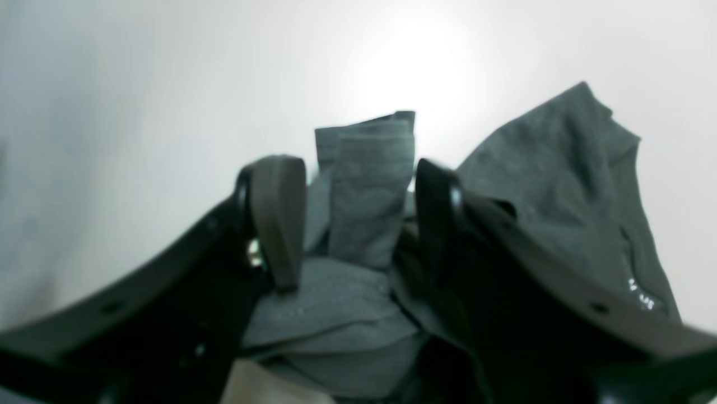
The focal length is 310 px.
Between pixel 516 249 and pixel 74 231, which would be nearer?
pixel 516 249

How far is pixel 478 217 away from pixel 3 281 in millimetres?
276

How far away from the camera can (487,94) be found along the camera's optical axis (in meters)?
0.182

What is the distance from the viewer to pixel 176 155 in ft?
0.599

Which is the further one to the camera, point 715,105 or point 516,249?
point 715,105

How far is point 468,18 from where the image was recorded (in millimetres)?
183

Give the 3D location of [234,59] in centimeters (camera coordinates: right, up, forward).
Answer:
(-7.5, 8.6, 18.4)

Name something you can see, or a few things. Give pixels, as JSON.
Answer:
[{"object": "t-shirt", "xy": [367, 191]}]

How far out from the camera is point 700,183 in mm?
182

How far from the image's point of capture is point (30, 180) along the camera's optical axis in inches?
7.32

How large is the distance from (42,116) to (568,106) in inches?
12.43

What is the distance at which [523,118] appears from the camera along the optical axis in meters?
0.177

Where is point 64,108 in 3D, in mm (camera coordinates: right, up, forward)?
(-182, 58, 186)

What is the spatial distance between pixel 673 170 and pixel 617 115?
48 millimetres

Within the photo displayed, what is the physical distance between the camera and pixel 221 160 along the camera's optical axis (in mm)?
182

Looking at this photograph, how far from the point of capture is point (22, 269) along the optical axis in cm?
18.5

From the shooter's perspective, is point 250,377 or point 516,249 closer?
point 516,249

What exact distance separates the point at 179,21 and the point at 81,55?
65mm
